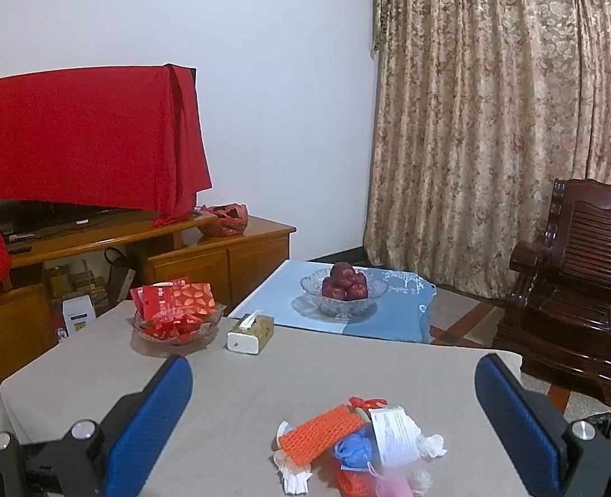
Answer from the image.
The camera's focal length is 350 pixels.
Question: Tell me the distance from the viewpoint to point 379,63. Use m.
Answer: about 2.755 m

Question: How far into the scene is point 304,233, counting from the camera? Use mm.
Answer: about 2599 mm

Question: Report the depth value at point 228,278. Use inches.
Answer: about 66.3 in

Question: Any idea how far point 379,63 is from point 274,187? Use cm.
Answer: about 159.4 cm

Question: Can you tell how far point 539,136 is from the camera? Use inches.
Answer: about 73.3 in

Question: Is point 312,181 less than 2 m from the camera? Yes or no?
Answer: no

